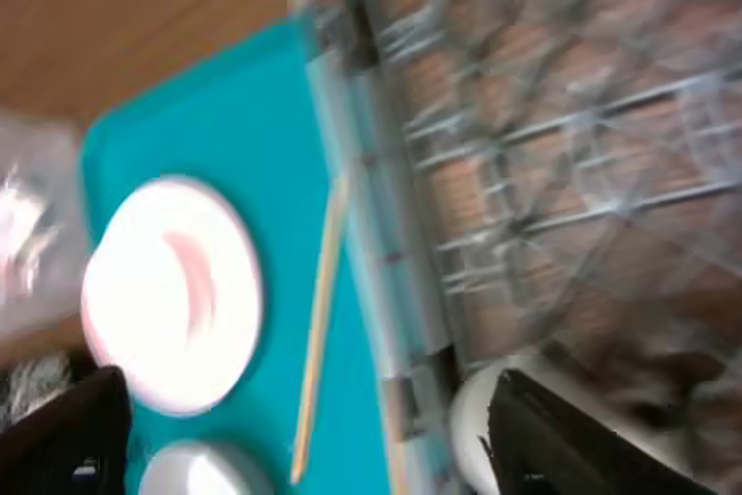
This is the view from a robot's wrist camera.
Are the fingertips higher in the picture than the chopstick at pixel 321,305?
no
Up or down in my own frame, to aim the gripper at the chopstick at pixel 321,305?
down
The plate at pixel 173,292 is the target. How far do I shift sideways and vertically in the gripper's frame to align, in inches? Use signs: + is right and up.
(-4.1, -5.9)
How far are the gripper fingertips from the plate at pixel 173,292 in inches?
12.3
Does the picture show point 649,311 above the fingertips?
yes
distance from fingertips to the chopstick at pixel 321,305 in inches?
11.0
